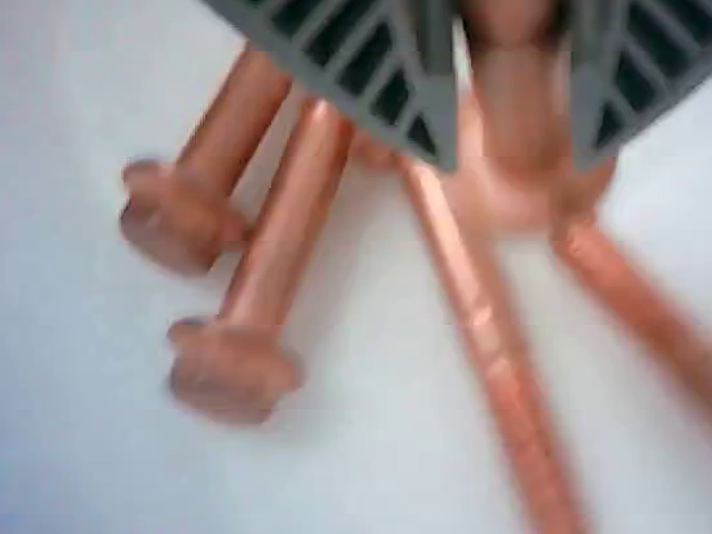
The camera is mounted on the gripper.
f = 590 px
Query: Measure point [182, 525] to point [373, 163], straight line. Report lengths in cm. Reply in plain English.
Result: Measured point to point, point [182, 525] and point [373, 163] are 16.7 cm apart.
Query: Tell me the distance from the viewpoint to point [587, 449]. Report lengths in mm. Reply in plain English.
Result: Point [587, 449] appears at a camera distance of 225 mm.
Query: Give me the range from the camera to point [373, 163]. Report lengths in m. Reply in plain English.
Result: The distance from the camera to point [373, 163] is 0.208 m.
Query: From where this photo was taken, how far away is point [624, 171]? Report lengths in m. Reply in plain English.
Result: Seen from the camera, point [624, 171] lies at a depth of 0.207 m.
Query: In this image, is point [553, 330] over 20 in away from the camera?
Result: no
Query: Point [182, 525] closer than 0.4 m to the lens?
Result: yes
